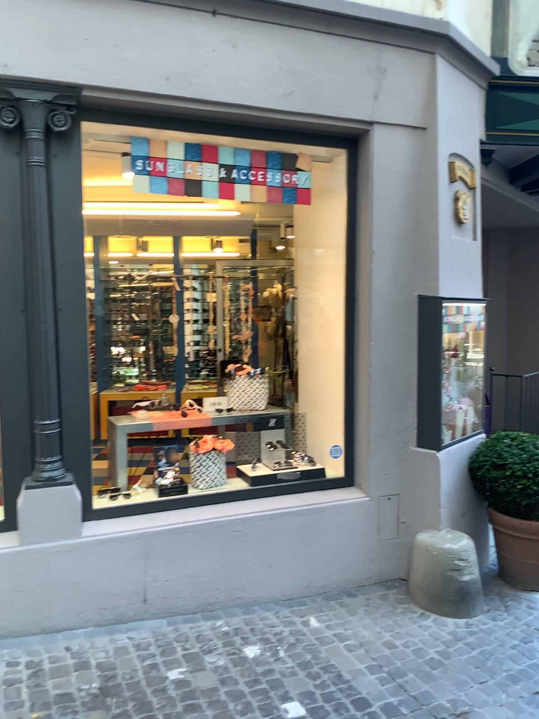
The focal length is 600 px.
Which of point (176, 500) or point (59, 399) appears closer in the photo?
point (59, 399)

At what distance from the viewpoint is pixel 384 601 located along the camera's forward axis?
11.9 ft

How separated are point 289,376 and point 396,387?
93cm

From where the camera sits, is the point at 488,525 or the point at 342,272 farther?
the point at 488,525

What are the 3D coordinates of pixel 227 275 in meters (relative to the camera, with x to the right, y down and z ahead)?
(-0.30, -0.56, 4.09)

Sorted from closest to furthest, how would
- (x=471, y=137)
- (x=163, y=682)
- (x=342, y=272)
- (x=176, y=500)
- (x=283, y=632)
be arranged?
(x=163, y=682), (x=283, y=632), (x=176, y=500), (x=342, y=272), (x=471, y=137)

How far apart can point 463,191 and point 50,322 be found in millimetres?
2784

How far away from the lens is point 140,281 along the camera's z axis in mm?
3877

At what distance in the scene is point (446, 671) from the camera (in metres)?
2.97

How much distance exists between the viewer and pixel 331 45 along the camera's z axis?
11.3 ft

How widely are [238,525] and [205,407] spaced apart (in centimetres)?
93

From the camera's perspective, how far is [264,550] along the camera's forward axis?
3.57 m

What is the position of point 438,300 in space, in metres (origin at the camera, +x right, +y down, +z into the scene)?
(1.05, -0.36, 3.75)

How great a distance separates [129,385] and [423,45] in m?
2.81

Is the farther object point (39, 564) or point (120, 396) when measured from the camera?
point (120, 396)

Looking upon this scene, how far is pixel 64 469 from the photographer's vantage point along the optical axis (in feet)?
10.4

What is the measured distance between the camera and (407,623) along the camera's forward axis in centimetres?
339

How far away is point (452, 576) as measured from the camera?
351 cm

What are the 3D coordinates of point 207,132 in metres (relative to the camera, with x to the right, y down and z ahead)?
(-0.36, -1.28, 3.40)

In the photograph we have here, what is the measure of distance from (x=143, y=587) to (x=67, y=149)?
2.38 m

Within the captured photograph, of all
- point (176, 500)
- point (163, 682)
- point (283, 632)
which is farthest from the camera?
point (176, 500)

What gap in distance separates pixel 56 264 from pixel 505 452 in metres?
3.01

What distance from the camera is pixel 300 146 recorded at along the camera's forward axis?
3691 millimetres
